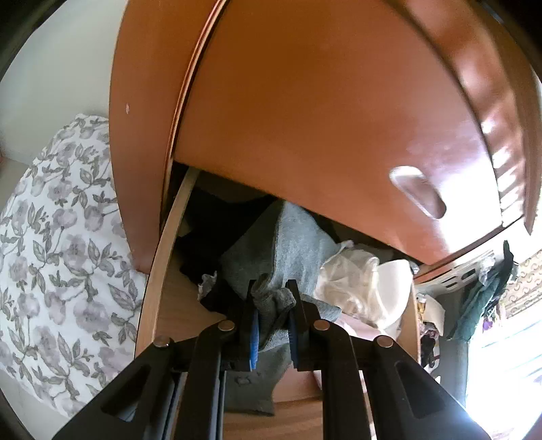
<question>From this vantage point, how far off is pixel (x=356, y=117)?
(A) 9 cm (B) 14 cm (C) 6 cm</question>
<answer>A</answer>
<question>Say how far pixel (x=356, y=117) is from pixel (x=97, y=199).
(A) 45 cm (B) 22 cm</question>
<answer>A</answer>
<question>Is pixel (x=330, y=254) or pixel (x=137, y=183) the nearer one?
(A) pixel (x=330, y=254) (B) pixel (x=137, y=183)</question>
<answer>B</answer>
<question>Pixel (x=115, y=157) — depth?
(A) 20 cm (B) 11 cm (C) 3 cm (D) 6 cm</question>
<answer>B</answer>
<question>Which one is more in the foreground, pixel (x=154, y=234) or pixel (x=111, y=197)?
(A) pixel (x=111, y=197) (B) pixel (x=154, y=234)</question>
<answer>B</answer>
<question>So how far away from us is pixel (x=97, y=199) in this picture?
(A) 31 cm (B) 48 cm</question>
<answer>A</answer>
